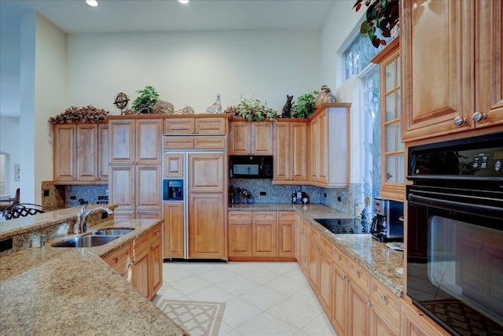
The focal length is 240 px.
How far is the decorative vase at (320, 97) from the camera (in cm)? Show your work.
Opposite edges: (325, 84), (315, 108)
Actual size ≈ 38.6 cm
Size in pixels = √((325 − 315)² + (108 − 84)²) = 26 px
Depth = focal length × actual size ÷ size in pixels = 240 × 38.6 ÷ 26 = 356.3 cm
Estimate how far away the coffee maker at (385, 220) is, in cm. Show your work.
Opposite edges: (387, 199), (387, 242)
Actual size ≈ 35.4 cm
Size in pixels = 242 − 199 = 43 px
Depth = focal length × actual size ÷ size in pixels = 240 × 35.4 ÷ 43 = 197.6 cm
